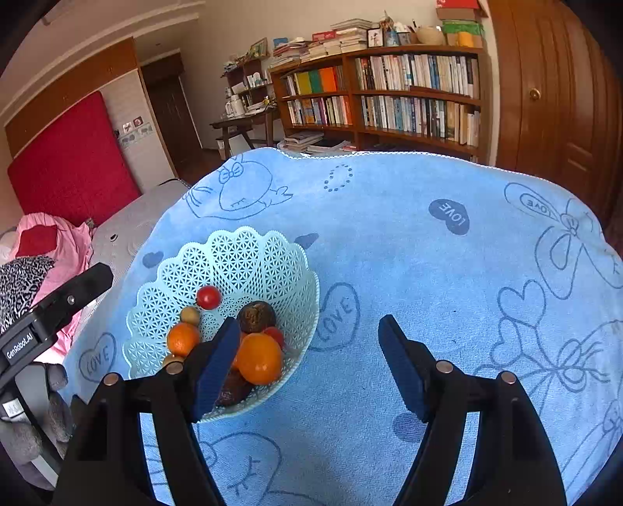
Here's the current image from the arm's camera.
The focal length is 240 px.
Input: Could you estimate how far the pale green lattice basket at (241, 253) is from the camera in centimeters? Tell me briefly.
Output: About 28.5 centimeters.
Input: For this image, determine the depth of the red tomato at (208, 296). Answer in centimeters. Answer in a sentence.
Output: The camera is 25.3 centimeters from the red tomato at (208, 296).
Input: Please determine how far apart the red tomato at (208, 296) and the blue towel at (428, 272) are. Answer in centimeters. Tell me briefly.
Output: ~24.9 centimeters
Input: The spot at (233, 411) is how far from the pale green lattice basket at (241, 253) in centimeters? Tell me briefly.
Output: Around 18.8 centimeters, point to point.
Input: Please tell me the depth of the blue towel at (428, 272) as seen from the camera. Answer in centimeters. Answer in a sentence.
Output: The depth is 24.4 centimeters.
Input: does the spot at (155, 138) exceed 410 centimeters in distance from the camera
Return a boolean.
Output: false
